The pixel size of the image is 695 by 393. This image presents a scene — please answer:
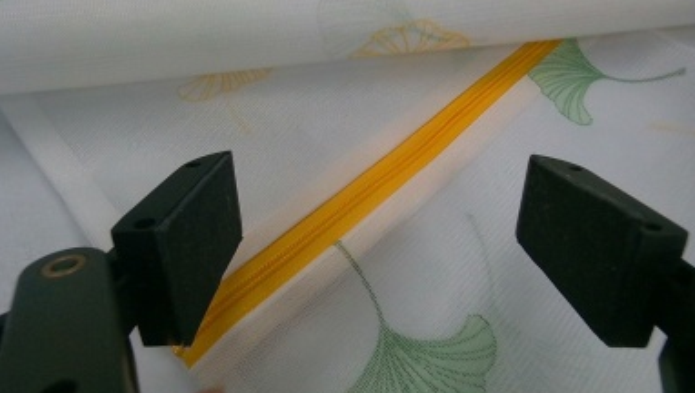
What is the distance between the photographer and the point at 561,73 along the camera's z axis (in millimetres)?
153

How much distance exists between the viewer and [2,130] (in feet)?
0.47

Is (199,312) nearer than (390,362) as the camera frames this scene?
Yes

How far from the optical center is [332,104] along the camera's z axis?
0.15 m

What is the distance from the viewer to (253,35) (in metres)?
0.13

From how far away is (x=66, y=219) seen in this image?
0.427 feet

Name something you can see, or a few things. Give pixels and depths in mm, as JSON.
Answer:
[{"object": "zipper", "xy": [368, 188], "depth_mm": 133}]

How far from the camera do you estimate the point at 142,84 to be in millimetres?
150

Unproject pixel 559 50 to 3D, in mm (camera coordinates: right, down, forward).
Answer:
(87, -60, 159)

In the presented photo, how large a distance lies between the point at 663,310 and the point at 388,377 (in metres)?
0.07

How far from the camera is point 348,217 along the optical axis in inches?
5.07

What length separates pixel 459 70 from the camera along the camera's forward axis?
0.15m

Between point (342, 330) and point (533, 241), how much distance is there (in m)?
0.06

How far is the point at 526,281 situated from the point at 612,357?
1.19 inches

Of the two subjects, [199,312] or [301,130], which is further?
[301,130]

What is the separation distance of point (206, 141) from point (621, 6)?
0.17 m

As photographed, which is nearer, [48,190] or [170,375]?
[170,375]

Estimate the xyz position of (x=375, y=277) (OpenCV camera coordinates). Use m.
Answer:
(0.009, 0.025, 0.122)
